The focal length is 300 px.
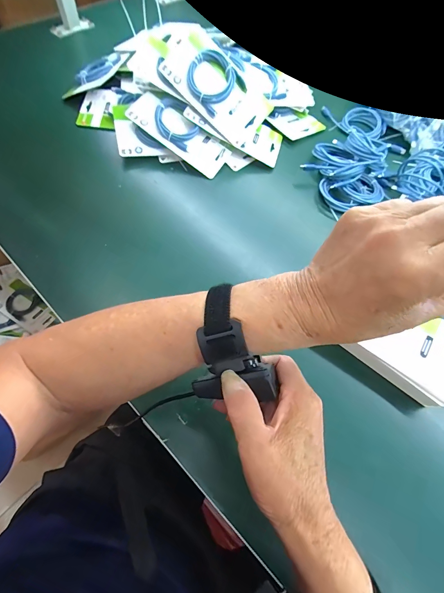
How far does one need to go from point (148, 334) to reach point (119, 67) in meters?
0.619

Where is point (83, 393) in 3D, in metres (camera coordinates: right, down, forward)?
(-0.117, 0.081, 0.256)

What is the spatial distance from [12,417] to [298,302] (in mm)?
229

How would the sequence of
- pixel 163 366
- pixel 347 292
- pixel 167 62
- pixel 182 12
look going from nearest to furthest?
pixel 347 292 → pixel 163 366 → pixel 167 62 → pixel 182 12

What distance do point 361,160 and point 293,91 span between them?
0.207m

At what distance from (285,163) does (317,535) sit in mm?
542

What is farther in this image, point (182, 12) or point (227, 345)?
point (182, 12)

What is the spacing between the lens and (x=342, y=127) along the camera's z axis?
634 mm

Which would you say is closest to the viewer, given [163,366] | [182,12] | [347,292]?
[347,292]

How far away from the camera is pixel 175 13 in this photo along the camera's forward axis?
2.866ft

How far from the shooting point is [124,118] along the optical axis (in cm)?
52.8

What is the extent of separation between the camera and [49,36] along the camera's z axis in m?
0.686

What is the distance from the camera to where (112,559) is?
0.318 meters

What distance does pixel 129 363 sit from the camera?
0.805 feet

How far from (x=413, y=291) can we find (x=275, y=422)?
13.4cm

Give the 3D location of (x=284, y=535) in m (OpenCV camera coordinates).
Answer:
(0.043, 0.166, 0.215)

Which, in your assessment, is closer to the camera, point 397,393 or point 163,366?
point 163,366

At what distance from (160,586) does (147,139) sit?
0.614 m

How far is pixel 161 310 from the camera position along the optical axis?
251 mm

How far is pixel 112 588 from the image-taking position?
0.955 ft

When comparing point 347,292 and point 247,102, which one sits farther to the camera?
point 247,102

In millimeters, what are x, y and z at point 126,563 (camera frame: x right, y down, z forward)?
(-99, 277, 319)

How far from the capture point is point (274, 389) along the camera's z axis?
0.824 ft
